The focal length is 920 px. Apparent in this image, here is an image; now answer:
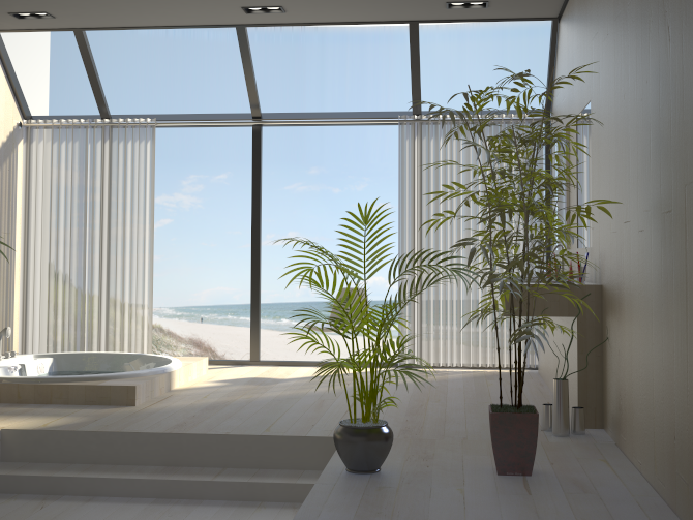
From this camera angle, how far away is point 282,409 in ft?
18.3

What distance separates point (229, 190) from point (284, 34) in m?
3.31

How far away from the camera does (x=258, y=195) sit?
783 centimetres

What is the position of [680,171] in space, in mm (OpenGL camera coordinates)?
(1176, 314, -3198)

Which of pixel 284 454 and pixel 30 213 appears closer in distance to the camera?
pixel 284 454

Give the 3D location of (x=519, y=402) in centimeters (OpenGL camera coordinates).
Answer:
(74, -61, -394)

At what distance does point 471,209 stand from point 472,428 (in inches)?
114

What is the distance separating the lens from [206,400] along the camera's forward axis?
5.92 metres

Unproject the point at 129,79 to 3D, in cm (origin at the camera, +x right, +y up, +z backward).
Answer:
(-411, 343, -1727)

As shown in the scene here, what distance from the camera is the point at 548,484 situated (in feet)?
12.3

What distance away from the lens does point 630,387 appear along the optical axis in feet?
13.7

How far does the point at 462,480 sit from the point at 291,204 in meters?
14.4

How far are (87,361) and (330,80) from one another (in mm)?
11737

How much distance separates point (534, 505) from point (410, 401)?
247cm

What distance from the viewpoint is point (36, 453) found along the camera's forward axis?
16.1ft

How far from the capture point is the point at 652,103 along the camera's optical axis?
3.64m

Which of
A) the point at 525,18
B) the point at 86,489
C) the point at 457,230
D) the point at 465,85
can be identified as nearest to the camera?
the point at 86,489

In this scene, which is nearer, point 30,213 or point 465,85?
point 30,213

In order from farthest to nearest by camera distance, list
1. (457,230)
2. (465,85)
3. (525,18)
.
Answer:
(465,85) → (457,230) → (525,18)

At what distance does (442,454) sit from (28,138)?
5.24 metres

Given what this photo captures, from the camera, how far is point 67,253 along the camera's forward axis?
7919mm

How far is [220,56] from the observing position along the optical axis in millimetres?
17843

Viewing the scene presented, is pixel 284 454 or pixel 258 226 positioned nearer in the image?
pixel 284 454
